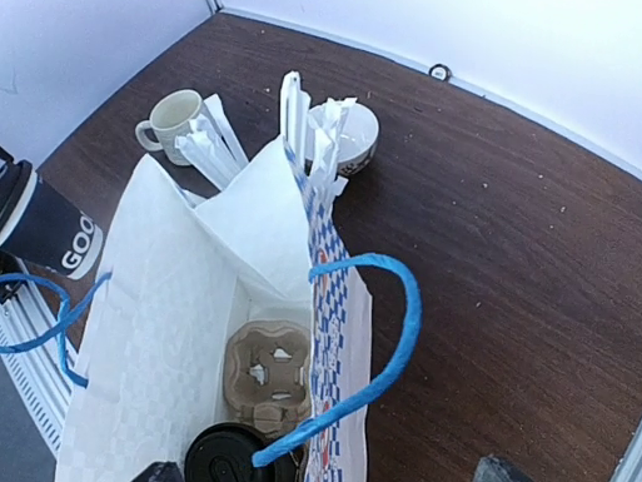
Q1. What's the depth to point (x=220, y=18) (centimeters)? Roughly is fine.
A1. 91cm

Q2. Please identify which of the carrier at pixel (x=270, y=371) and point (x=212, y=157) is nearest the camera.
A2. point (x=212, y=157)

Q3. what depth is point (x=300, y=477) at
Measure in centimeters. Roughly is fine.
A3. 37cm

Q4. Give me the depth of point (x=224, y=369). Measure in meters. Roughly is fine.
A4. 0.43m

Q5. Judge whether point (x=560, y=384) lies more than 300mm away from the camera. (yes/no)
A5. yes

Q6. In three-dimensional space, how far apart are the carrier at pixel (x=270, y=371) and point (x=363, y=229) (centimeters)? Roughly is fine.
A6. 21cm

